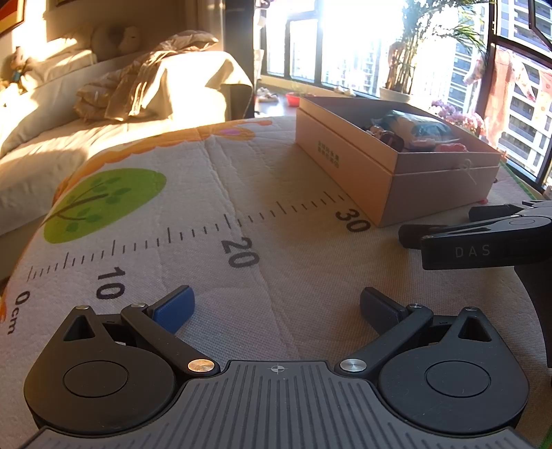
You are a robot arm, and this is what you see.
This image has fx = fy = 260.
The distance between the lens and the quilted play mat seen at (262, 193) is 9.7 in.
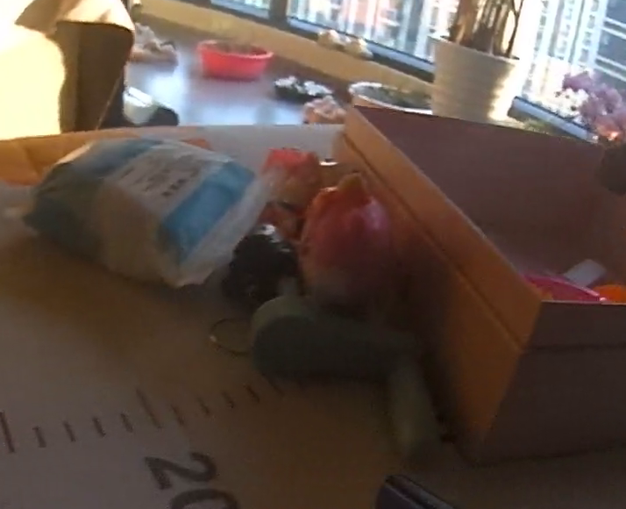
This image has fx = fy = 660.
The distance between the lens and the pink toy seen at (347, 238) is 9.9 in.
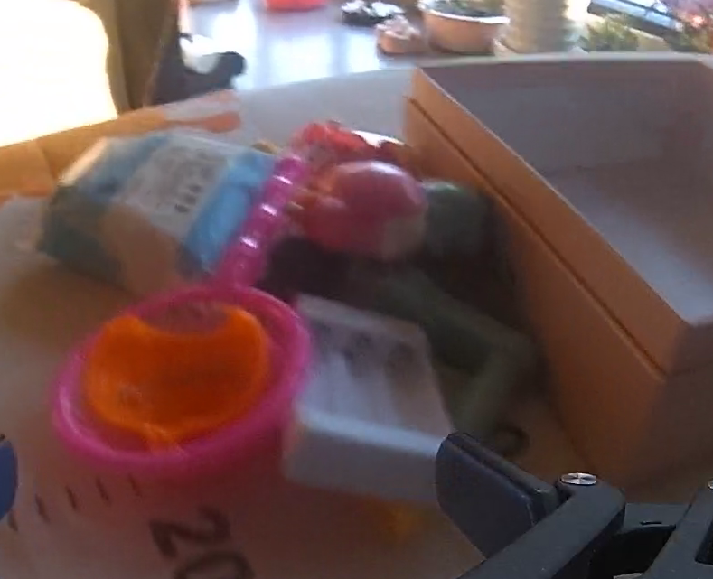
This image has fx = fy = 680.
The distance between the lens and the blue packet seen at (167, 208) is 9.8 in.
